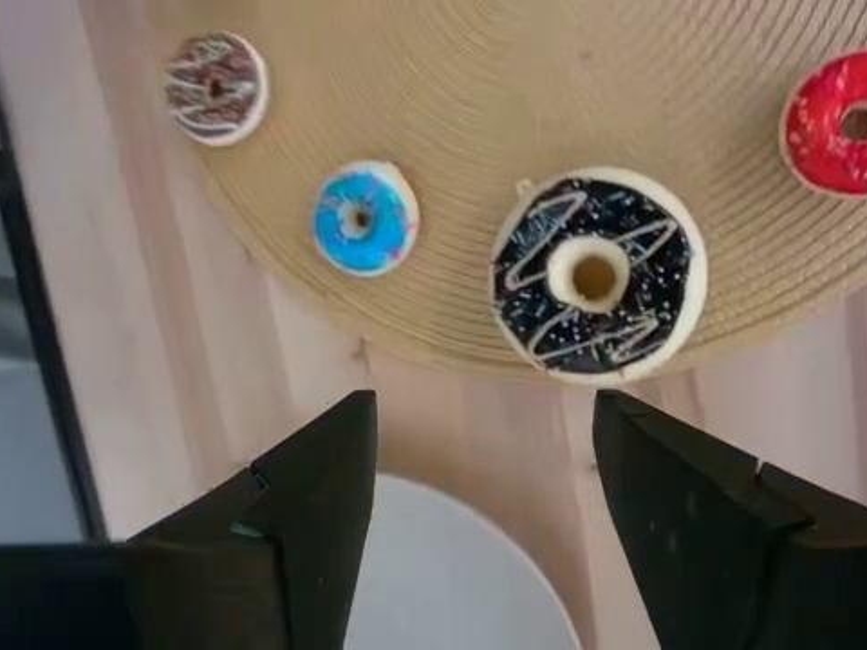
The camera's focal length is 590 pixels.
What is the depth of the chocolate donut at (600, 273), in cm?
21.4
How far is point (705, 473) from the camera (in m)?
0.07
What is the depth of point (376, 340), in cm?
27.6
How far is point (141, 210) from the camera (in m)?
0.30
